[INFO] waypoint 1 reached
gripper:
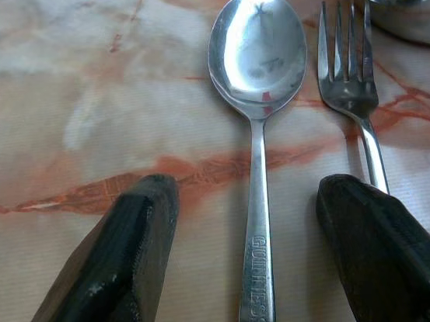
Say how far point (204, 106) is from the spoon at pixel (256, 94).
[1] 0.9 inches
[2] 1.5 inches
[1] 0.9 inches

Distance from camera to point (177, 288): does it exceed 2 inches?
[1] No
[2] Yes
[2] Yes

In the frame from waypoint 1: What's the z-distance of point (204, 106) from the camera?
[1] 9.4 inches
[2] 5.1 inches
[2] 5.1 inches

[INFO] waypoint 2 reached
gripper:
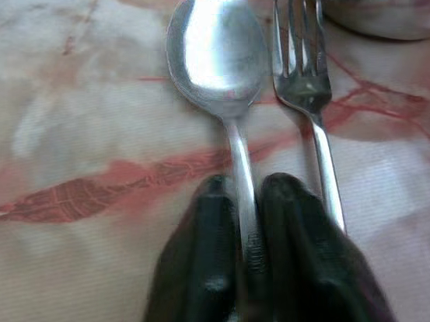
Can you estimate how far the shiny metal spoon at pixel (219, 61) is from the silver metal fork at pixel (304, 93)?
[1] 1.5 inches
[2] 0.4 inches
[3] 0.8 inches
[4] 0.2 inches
[1] 1.5 inches

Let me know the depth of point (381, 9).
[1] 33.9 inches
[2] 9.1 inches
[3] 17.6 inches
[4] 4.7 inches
[4] 4.7 inches

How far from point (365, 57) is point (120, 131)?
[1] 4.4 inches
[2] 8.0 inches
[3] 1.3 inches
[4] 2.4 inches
[1] 4.4 inches

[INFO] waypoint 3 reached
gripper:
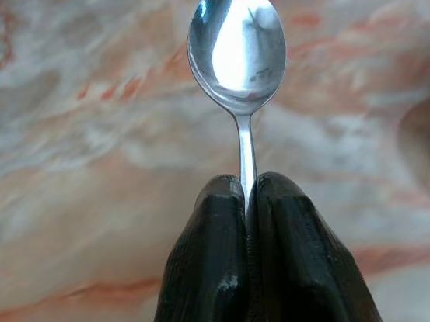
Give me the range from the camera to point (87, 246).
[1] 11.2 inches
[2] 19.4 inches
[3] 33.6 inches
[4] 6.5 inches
[4] 6.5 inches

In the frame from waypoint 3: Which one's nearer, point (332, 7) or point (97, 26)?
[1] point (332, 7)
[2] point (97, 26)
[1] point (332, 7)

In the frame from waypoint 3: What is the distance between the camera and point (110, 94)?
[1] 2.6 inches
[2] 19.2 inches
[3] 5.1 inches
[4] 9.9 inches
[4] 9.9 inches

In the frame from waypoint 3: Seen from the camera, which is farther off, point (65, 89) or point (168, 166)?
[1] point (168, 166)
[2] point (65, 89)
[2] point (65, 89)

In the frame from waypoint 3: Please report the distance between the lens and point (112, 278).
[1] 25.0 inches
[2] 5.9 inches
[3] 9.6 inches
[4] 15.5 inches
[2] 5.9 inches

